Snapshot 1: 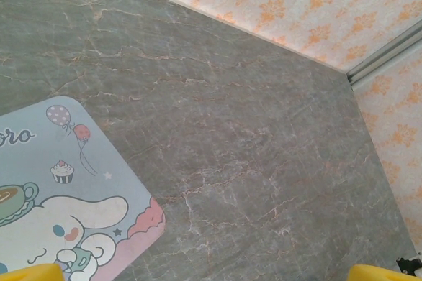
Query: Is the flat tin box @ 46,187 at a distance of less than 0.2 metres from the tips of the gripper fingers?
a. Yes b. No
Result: a
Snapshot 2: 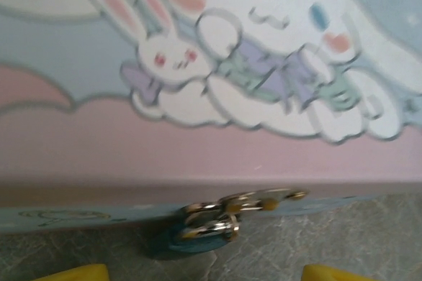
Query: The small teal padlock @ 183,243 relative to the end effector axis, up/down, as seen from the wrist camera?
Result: 0.014 metres up
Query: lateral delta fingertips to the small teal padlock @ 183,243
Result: 0.007 metres to the left
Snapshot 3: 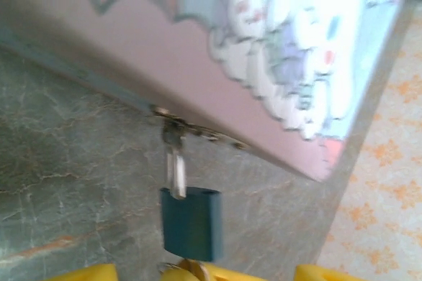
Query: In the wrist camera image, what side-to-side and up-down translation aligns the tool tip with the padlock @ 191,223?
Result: 0.004 metres to the left / 0.016 metres up
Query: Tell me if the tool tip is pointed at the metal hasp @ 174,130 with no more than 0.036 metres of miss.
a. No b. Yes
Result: a
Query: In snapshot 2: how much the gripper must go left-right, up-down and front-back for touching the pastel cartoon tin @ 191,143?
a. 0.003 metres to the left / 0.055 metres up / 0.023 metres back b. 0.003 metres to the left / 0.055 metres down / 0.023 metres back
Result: a
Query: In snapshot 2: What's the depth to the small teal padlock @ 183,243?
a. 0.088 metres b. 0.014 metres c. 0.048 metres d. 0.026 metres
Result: a
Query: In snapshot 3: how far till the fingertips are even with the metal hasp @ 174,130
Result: 0.016 metres
